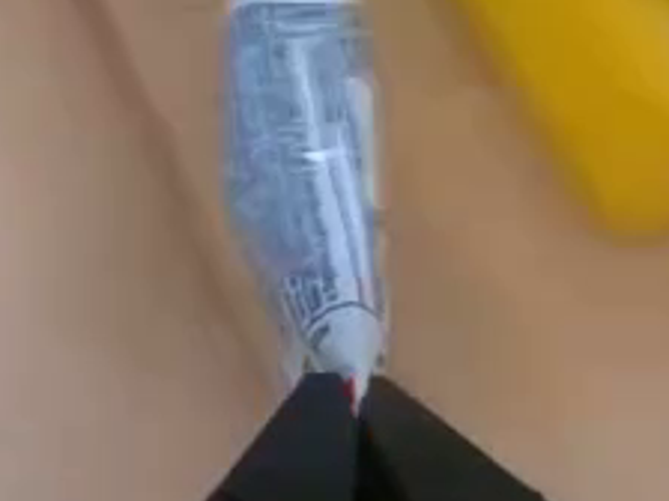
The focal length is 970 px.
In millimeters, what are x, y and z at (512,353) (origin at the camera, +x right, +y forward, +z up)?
(31, 171, -18)

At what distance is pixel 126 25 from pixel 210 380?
0.080 m

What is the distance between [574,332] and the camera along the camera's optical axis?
0.570ft

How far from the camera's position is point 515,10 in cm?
18.0

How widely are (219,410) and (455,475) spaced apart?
88mm

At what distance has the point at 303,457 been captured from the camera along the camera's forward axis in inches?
3.23

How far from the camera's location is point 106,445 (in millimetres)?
158

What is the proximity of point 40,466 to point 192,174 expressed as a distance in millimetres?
61

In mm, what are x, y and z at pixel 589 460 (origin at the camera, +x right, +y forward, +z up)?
(42, 163, -35)

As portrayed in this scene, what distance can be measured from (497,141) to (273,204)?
0.080m

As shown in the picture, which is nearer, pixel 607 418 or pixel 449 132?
pixel 607 418

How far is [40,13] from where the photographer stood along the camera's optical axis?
199 millimetres

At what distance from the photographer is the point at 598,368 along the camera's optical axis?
0.171 meters

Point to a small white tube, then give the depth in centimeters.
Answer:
(300, 153), 12.5 centimeters

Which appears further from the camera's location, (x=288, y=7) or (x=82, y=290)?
(x=82, y=290)

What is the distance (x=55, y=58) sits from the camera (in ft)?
0.635

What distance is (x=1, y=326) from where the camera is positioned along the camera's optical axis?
0.547 feet
